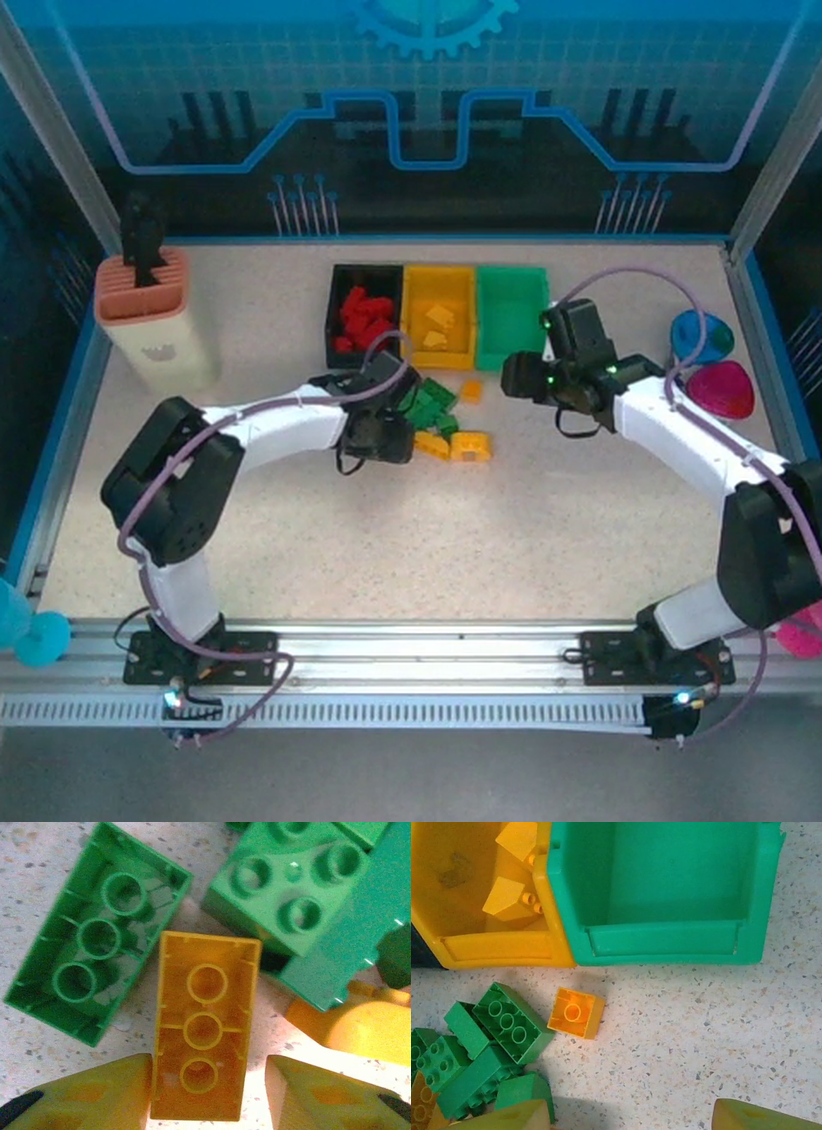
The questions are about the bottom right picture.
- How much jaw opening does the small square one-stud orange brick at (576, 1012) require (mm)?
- 36 mm
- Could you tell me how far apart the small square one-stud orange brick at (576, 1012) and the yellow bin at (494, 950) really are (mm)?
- 78 mm
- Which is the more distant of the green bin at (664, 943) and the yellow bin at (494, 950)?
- The yellow bin
